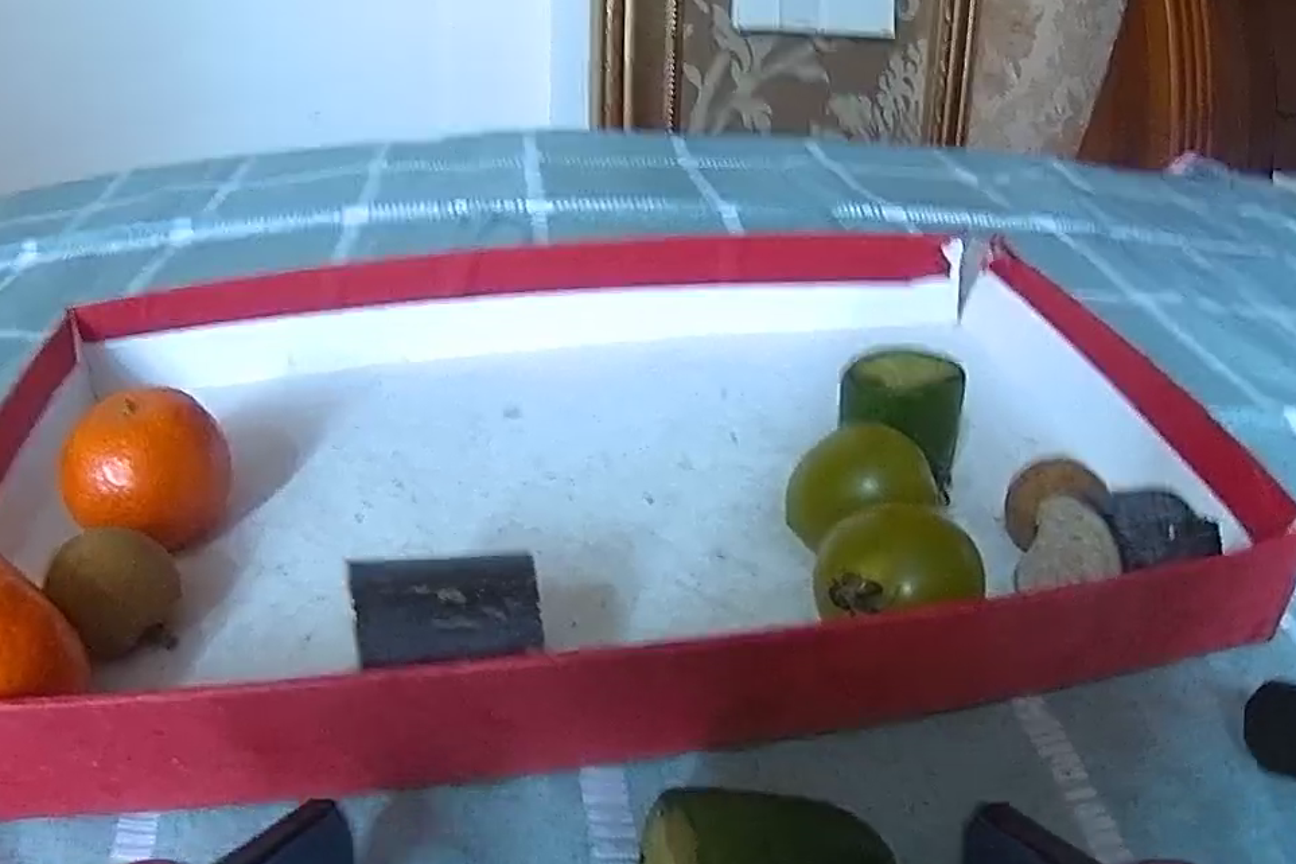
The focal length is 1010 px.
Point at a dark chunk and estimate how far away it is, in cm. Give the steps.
Position in the image: (446, 608)
Opposite edges: (355, 616), (539, 599)
Span in the image = sqrt((539 - 355)**2 + (616 - 599)**2) = 185 px
Real span ~ 3.1 cm
Distance = focal length * real span / span in the image = 1010 * 3.1 / 185 = 16.9 cm
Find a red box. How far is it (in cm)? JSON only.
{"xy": [553, 720], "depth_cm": 16.6}
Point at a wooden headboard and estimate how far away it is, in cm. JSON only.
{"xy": [1267, 14], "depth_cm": 95.0}
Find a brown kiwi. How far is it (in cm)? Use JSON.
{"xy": [112, 592], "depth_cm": 18.3}
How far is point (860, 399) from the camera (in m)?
0.25
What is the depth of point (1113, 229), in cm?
50.0
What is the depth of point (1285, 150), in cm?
105.4
